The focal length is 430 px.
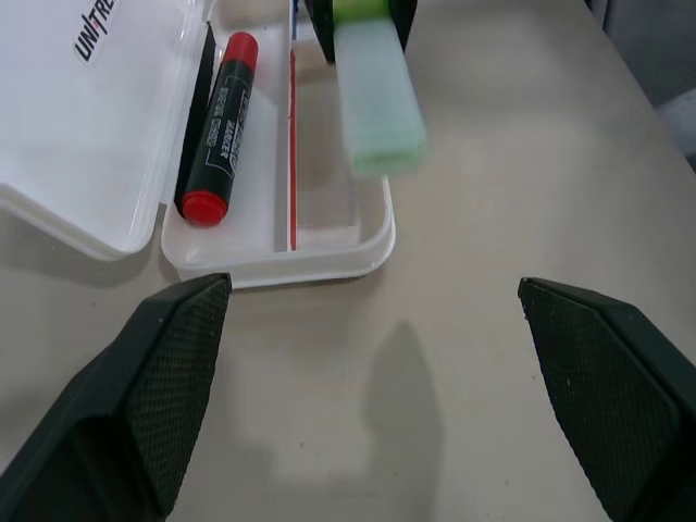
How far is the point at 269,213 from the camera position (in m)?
0.18

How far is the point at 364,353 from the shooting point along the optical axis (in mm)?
152

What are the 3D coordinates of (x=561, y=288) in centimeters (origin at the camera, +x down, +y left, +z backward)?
(0.6, -4.5, -9.0)

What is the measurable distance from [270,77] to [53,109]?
111 millimetres

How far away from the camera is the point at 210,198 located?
0.542 feet

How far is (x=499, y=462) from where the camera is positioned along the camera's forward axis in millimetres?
130

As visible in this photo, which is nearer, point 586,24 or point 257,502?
point 257,502

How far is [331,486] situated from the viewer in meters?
0.13

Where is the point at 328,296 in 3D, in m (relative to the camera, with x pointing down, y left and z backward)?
(0.013, 0.007, -0.165)

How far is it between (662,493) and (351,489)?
0.09m

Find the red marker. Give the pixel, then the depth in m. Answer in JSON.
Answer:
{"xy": [220, 131], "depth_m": 0.182}

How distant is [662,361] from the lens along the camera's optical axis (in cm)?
6.4

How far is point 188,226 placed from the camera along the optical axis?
0.573 ft

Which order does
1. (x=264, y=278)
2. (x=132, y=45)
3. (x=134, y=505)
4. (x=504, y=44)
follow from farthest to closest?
1. (x=504, y=44)
2. (x=132, y=45)
3. (x=264, y=278)
4. (x=134, y=505)

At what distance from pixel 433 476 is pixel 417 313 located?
0.179 ft

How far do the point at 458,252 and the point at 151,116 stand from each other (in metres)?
0.14

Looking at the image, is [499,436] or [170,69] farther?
[170,69]

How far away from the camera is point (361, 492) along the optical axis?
130mm
